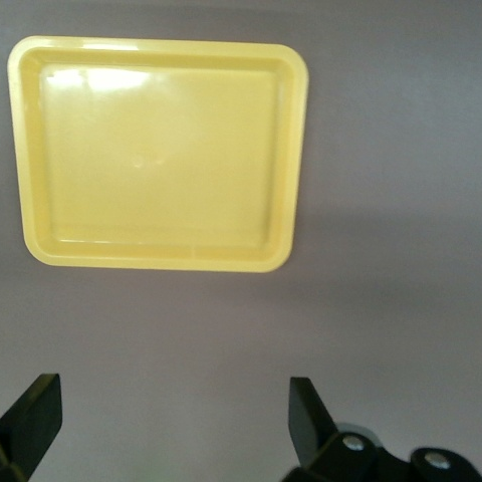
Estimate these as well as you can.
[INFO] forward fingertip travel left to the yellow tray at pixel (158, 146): 330 mm
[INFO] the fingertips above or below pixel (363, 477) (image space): Above
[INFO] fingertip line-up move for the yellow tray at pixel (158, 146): Left 43 mm, up 141 mm
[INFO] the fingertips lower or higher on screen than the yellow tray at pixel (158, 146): Lower
